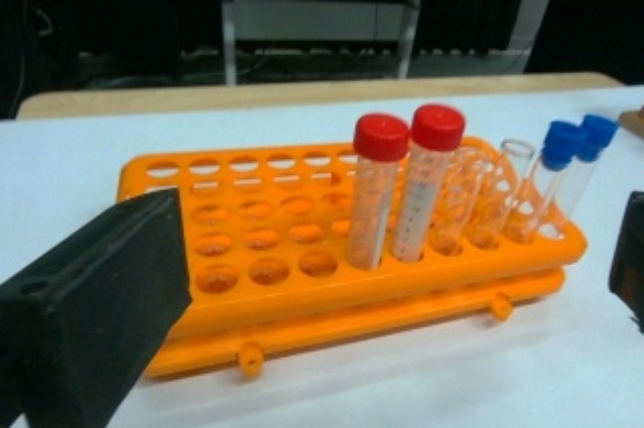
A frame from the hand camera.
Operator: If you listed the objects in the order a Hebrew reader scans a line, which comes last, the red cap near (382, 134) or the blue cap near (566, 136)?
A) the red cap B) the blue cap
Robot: A) the red cap
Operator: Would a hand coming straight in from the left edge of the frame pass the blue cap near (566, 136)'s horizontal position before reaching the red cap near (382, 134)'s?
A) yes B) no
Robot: B) no
